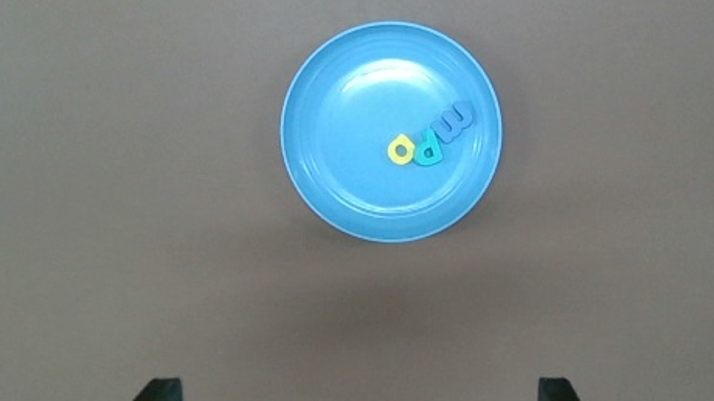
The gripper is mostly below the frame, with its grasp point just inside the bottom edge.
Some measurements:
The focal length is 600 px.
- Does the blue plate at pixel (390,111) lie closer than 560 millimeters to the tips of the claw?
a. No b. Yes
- b
